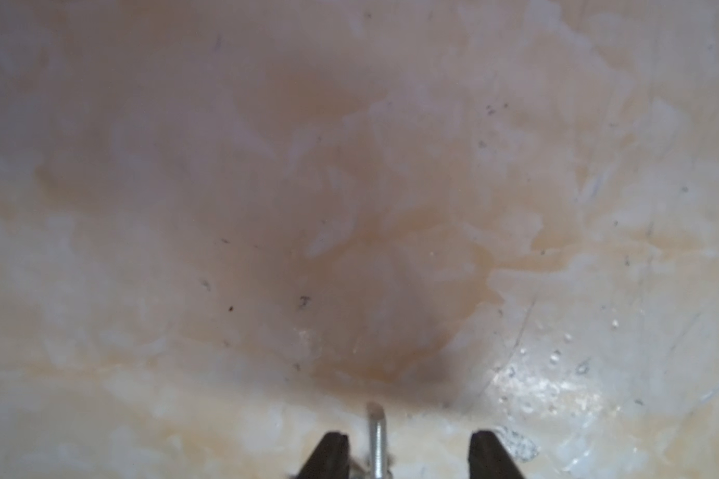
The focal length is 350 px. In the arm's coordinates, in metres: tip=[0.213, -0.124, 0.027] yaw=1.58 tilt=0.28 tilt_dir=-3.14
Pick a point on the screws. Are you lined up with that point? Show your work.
Screws: pixel (378, 452)
Spot straight below the gripper: (404, 403)
Error right in the picture ≈ -0.009 m
Error up in the picture ≈ -0.018 m
Picture right, in the arm's axes = (cos(yaw), sin(yaw)) = (cos(1.58), sin(1.58)) = (-0.009, 1.000)
Picture up, in the arm's axes = (-sin(yaw), cos(yaw)) = (-1.000, -0.009)
Move = error right × picture right + error up × picture up = -0.009 × (-0.009, 1.000) + (-0.018) × (-1.000, -0.009) = (0.018, -0.009) m
New position = tip + move = (0.213, -0.124) + (0.018, -0.009) = (0.231, -0.133) m
Length of the move = √(0.018² + (-0.009)²) = 0.02012 m
Lined up (within 0.02 m)? 0.02012 ≥ 0.02, so no
